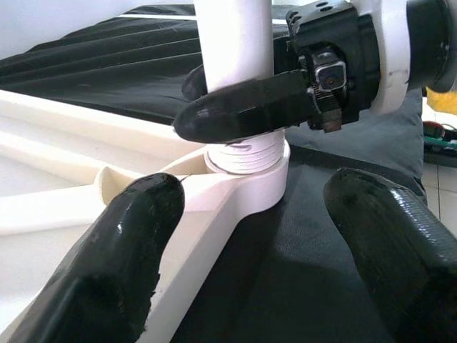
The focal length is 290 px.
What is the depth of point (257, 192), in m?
0.205
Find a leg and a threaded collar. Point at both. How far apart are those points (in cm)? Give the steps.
Leg: pixel (233, 42), depth ≈ 13.5 cm
Threaded collar: pixel (246, 161), depth ≈ 18.8 cm
Offset across the image ≈ 5.5 cm
Depth offset = 18.8 - 13.5 = 5.3 cm
Distance = √(offset across the image² + depth offset²) = √(5.5² + 5.3²) = 7.6 cm
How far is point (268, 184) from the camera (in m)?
0.203
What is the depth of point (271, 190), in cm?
21.0
